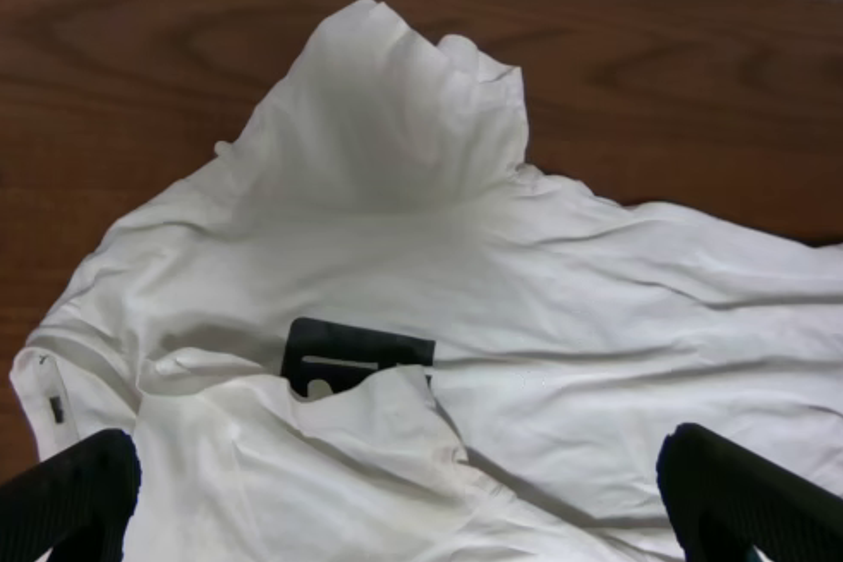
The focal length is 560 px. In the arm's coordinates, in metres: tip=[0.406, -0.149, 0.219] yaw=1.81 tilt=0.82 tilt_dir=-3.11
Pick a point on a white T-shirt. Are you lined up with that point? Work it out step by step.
White T-shirt: at (624, 320)
Spot straight below the gripper: (309, 454)
Gap right in the image ≈ 0.197 m
Gap up in the image ≈ 0.083 m
Image right, in the arm's axes = (cos(yaw), sin(yaw)) = (cos(1.81), sin(1.81)) = (-0.237, 0.972)
Image up, in the arm's axes = (-sin(yaw), cos(yaw)) = (-0.972, -0.237)
Move = gap right × image right + gap up × image up = 0.197 × (-0.237, 0.972) + 0.083 × (-0.972, -0.237) = (-0.127, 0.172) m
New position = tip + move = (0.406, -0.149) + (-0.127, 0.172) = (0.279, 0.023) m
Distance to move = √((-0.127)² + 0.172²) = 0.214 m
Lined up (within 0.02 m)? 0.214 ≥ 0.02, so no
